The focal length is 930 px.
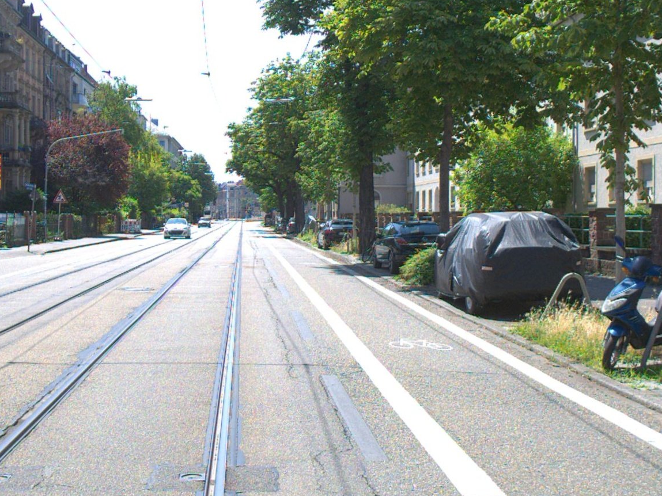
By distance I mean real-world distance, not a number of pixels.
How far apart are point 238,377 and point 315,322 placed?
488 centimetres

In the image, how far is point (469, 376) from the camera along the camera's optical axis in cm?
985

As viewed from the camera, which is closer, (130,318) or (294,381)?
(294,381)

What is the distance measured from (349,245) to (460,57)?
1998cm

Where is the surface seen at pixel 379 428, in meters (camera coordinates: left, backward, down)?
(-0.36, -7.04, 1.29)

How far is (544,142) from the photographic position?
41172 mm

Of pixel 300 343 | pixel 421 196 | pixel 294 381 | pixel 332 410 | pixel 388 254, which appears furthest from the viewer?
pixel 421 196

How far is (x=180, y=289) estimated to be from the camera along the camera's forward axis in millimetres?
19710

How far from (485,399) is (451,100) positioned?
14005mm

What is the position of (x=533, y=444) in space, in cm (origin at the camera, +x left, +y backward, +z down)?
(-144, -680, 134)

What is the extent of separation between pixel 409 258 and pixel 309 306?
7.20m

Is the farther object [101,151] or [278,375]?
[101,151]

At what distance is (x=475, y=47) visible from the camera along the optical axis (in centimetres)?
2082

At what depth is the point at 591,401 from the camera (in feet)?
28.9

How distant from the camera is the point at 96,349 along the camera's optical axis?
426 inches

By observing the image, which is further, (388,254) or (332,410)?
(388,254)

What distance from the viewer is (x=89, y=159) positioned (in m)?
67.1

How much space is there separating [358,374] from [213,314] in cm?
575

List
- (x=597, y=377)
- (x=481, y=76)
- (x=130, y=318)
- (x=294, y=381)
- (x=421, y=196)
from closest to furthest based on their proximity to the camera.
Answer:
(x=294, y=381) → (x=597, y=377) → (x=130, y=318) → (x=481, y=76) → (x=421, y=196)

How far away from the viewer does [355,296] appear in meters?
19.4

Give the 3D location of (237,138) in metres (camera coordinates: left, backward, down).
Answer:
(7.71, -75.79, -8.60)

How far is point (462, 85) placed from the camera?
2282 centimetres

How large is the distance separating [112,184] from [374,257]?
4282cm
